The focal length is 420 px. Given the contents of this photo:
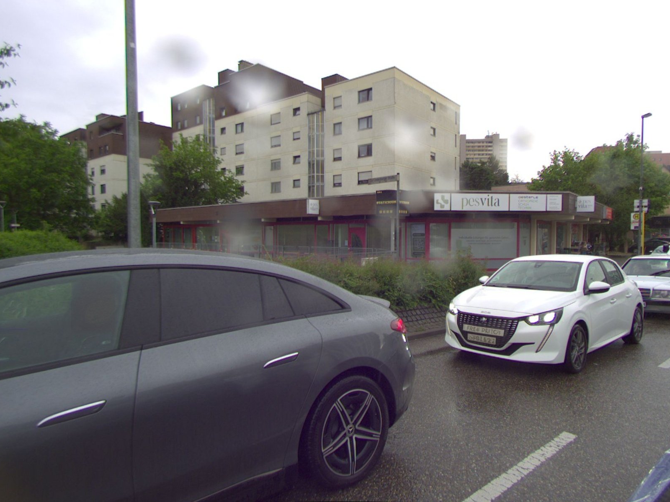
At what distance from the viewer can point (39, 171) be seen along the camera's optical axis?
34.9 metres

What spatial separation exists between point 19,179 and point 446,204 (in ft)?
114

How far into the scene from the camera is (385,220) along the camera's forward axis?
22975mm

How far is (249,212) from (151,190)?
14.6 m

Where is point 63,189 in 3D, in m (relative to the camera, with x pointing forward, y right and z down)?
(36.65, -23.58, -5.15)

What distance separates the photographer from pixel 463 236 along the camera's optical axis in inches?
847

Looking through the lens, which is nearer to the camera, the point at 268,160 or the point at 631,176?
the point at 631,176

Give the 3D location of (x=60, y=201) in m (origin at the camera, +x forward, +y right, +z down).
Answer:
(45.83, -29.77, -5.21)

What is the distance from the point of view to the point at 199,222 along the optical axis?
117ft

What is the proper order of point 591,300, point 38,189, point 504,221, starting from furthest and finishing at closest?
point 38,189 → point 504,221 → point 591,300

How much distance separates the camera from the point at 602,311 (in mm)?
5531

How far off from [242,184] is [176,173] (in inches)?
422

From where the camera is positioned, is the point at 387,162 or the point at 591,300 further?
the point at 387,162

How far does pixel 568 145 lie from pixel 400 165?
743 inches

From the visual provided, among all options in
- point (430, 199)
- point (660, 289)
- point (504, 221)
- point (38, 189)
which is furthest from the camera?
point (38, 189)

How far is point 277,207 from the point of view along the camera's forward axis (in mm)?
26930

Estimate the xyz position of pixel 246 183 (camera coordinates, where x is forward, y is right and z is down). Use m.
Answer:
(54.81, -11.56, -8.58)

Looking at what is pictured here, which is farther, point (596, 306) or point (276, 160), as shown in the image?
point (276, 160)

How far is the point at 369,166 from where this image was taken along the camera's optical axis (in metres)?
42.0

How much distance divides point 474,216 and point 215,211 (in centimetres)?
1890

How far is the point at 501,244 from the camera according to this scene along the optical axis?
21708mm

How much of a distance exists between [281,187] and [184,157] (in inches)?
493

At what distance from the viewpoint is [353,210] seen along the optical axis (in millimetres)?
22937
